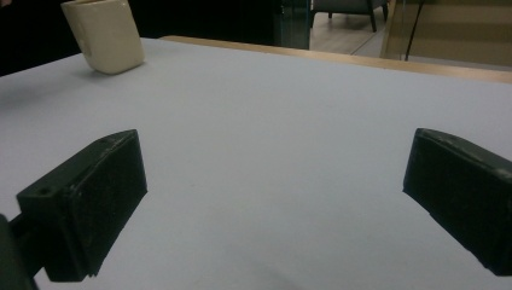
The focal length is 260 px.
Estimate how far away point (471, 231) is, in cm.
6.8
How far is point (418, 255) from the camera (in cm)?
14.9
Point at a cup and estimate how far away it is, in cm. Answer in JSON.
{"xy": [103, 35], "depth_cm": 40.4}
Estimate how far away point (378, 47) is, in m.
2.632
